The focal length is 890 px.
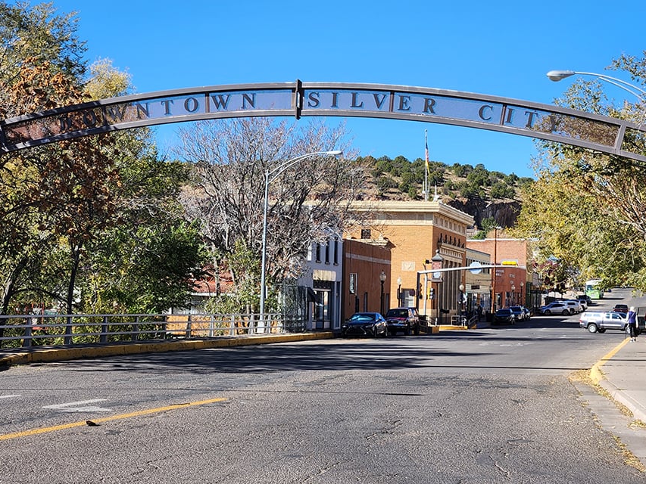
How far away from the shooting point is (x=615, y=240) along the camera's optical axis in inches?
1285

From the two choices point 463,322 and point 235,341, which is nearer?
point 235,341

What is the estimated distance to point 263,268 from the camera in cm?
3851

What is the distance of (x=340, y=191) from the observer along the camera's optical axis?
4188 cm

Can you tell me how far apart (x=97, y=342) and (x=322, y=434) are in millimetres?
17844

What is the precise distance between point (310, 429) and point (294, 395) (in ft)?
12.3

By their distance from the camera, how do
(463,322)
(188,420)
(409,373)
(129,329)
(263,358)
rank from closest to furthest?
(188,420) < (409,373) < (263,358) < (129,329) < (463,322)

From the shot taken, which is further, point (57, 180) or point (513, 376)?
point (57, 180)

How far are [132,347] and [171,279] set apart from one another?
10.0 meters

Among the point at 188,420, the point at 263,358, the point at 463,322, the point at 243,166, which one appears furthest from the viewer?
the point at 463,322

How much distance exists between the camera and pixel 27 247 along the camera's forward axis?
31.6 meters

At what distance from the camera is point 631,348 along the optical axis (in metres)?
36.7

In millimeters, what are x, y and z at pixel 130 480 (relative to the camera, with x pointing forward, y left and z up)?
(7343, 1603, -1991)

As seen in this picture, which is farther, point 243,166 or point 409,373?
point 243,166

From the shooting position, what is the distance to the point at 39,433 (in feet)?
31.2

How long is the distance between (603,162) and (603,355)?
11.9 m

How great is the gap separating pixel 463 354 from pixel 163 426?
71.0 feet

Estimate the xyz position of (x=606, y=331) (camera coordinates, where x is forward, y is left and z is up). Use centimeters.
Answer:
(7036, -2228, -706)

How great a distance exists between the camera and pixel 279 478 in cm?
766

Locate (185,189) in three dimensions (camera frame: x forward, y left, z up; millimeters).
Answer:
(44522, 6913, 2654)

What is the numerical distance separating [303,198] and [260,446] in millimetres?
32761

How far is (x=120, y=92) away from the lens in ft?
127

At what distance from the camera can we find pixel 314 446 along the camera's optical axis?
9.45 m
